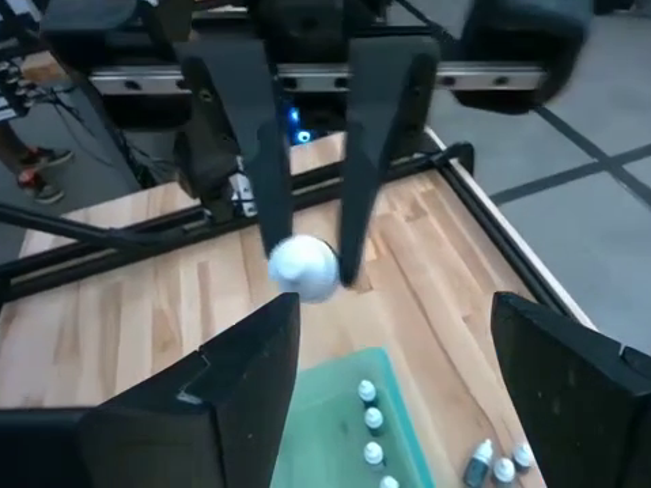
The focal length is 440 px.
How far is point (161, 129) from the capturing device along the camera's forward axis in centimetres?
19.8

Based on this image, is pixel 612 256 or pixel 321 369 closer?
pixel 321 369

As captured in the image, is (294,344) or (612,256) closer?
(294,344)

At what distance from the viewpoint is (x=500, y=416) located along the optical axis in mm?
458

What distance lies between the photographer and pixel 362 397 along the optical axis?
0.474 m

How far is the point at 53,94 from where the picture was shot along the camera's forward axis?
1.609 metres

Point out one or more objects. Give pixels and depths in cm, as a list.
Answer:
- cap [305, 265]: 11.2 cm

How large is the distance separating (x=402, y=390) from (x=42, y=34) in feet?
1.514

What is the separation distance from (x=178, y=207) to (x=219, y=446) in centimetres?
79.2

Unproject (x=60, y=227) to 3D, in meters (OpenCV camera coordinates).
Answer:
(-0.376, -0.023, 0.659)

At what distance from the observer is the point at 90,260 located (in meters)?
0.735

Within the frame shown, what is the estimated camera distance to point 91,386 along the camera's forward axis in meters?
0.588

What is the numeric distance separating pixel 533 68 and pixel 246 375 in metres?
0.152

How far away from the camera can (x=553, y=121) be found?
7.150 ft

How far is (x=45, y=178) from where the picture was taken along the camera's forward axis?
244.3 centimetres

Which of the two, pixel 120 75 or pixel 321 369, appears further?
pixel 321 369

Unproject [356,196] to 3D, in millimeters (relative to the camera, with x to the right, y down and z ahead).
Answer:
(10, -15, 138)

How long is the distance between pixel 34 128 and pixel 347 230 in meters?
3.085
